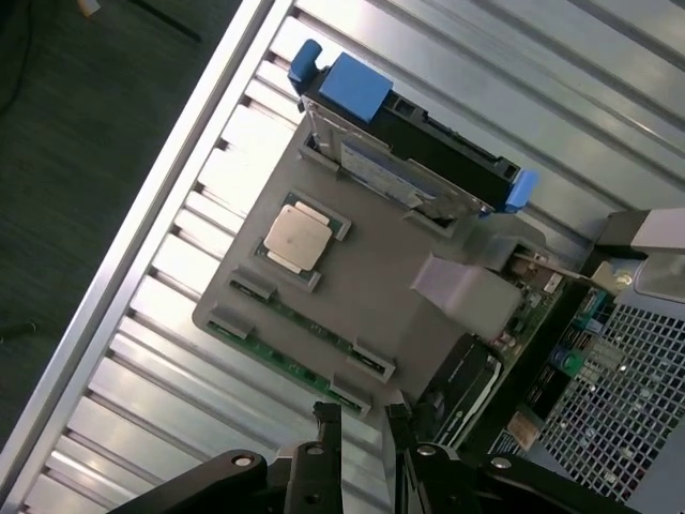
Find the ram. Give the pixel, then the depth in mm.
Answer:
(286, 360), 334 mm

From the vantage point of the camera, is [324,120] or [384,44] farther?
[384,44]

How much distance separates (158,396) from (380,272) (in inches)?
8.45

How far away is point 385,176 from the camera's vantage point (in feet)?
0.800

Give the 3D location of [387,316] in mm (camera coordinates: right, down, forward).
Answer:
(37, 44, 339)

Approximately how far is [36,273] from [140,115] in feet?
1.805

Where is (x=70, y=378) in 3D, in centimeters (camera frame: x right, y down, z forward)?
(-23.6, 10.1, 36.2)

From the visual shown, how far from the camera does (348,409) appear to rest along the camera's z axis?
32.5 cm

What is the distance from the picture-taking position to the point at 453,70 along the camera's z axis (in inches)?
13.25

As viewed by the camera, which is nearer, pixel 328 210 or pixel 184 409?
pixel 328 210

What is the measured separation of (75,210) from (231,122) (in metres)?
1.093

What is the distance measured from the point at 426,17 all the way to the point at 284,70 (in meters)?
0.122

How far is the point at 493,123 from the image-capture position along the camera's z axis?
1.110 feet

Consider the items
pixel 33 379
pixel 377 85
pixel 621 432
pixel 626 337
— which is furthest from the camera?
pixel 33 379

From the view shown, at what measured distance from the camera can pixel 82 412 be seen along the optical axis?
0.356m

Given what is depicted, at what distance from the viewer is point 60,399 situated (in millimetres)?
356

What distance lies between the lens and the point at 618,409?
243 mm

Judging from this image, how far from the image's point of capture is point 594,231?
0.342 m
